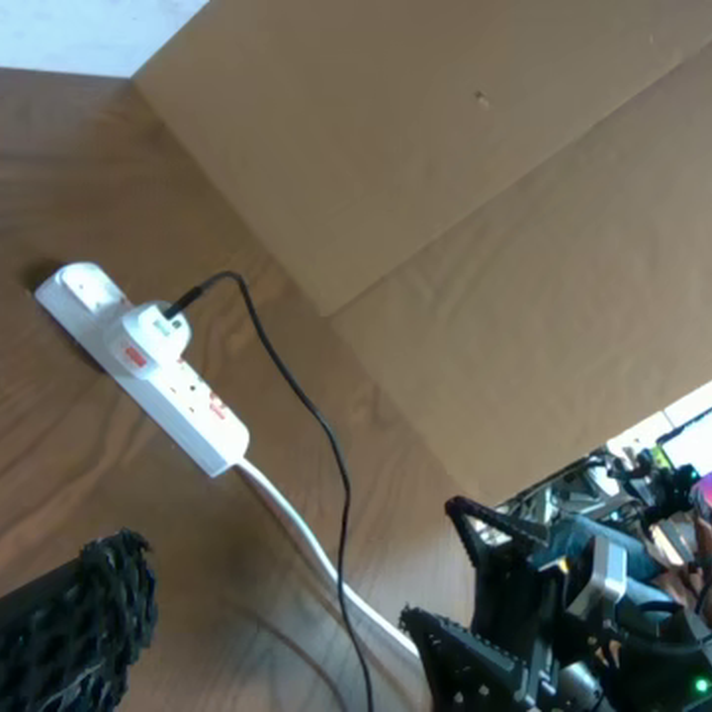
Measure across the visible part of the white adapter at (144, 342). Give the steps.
Actual size ≈ 20.2 cm
Edge pixels: (69, 265), (246, 447)
Size in pixels = √((246 − 69)² + (447 − 265)²) = 254 px
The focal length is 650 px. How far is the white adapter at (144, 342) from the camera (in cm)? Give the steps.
Distance from the camera = focal length × actual size ÷ size in pixels = 650 × 20.2 ÷ 254 = 51.7 cm
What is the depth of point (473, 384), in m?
0.99
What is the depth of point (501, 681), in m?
0.38
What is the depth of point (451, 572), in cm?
84.6
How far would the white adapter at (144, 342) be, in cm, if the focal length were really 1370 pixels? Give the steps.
Distance from the camera = focal length × actual size ÷ size in pixels = 1370 × 20.2 ÷ 254 = 109.0 cm
